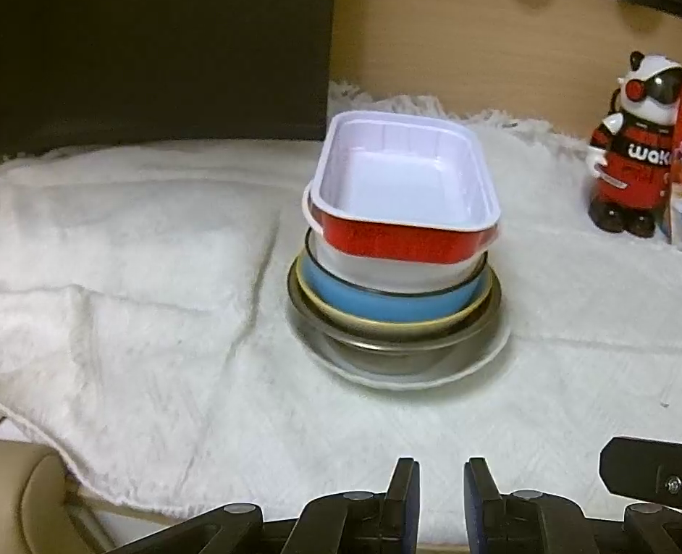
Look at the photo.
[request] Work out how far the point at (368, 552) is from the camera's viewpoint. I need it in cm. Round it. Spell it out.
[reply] Nine centimetres
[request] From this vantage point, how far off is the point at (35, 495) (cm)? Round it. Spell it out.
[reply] Twenty-nine centimetres
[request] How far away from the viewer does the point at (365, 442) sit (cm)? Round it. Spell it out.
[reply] Thirty-seven centimetres
